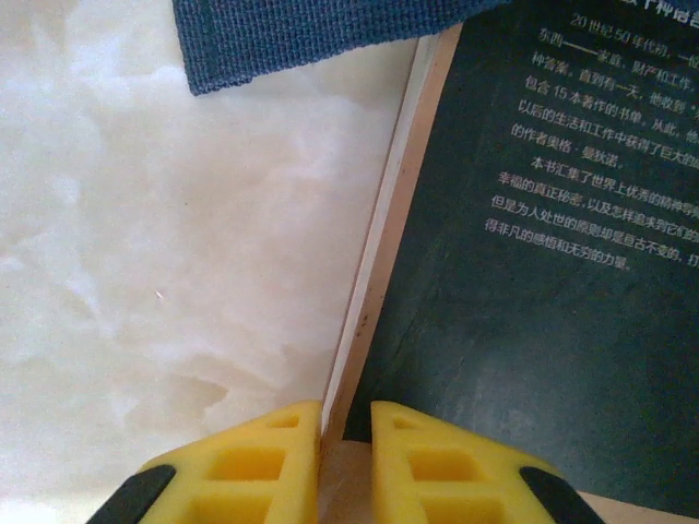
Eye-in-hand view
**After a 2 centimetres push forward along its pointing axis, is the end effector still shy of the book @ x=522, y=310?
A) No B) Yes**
A)

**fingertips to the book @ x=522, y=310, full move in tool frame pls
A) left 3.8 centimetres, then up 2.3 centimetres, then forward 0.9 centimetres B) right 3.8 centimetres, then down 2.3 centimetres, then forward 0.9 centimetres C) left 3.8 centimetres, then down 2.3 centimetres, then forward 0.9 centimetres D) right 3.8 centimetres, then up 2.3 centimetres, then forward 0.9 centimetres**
D)

